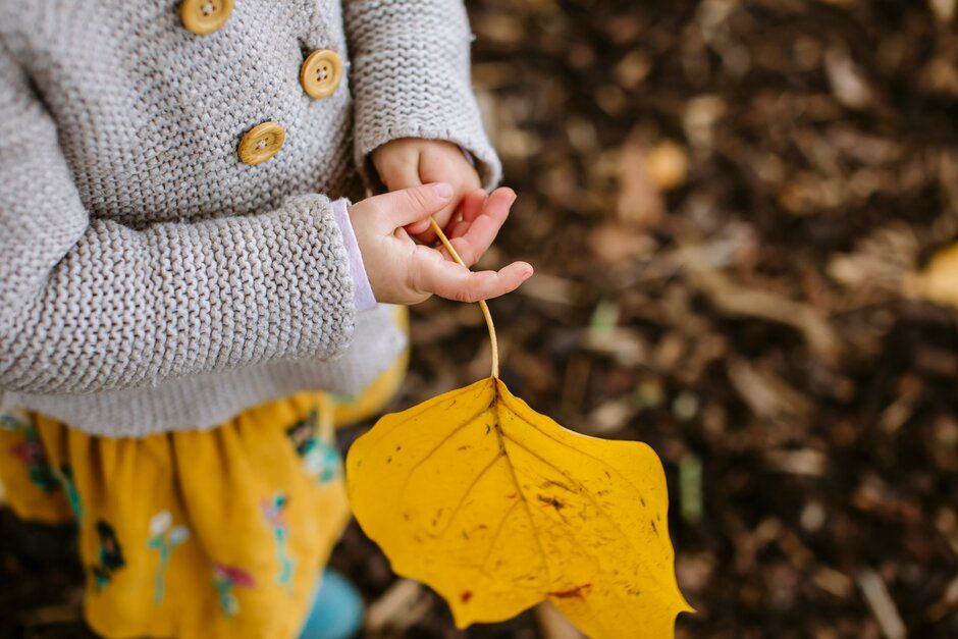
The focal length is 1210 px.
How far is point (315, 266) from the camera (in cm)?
64.5
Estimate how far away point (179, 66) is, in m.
0.619
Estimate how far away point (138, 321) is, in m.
0.625
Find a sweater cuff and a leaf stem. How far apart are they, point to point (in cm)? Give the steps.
Sweater cuff: at (355, 257), depth ≈ 65.8 cm
Leaf stem: at (482, 303), depth ≈ 66.0 cm
Offset in the image plane ≈ 7.4 cm
Depth offset = 66.0 - 65.8 = 0.2 cm
Straight-line distance = √(offset in the image plane² + depth offset²) = √(7.4² + 0.2²) = 7.4 cm
